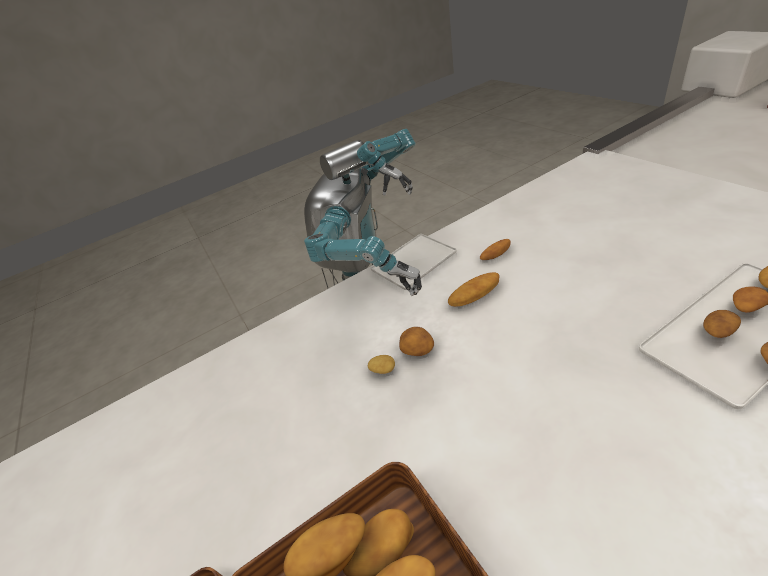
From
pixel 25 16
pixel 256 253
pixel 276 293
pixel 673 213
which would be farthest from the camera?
pixel 25 16

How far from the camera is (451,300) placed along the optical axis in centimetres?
163.2

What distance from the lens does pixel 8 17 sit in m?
4.292

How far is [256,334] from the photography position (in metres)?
1.763

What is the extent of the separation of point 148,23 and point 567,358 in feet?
19.390

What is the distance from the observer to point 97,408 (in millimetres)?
2821

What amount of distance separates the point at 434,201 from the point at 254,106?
3.441m

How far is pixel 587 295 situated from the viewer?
5.195ft

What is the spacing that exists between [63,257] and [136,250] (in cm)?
96.1

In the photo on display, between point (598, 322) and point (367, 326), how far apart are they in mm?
852

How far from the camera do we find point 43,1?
14.330ft

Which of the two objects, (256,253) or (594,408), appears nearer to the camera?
(594,408)

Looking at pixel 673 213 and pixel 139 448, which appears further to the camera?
pixel 673 213

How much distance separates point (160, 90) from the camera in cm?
526.0

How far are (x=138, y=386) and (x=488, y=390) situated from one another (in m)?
2.604

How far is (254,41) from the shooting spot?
554.8cm

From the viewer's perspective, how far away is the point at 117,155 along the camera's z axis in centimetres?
534.5

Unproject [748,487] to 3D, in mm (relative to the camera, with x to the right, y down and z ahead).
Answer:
(885, 485, 1011)

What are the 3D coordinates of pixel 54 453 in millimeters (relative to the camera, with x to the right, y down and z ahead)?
(-1173, 589, 1481)

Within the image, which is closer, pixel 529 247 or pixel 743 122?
pixel 529 247

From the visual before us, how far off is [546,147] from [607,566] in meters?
4.375

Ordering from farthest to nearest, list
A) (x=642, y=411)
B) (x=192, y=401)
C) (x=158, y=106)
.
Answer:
(x=158, y=106), (x=192, y=401), (x=642, y=411)

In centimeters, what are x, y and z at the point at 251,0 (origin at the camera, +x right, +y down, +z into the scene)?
(-169.3, -367.3, 531.6)
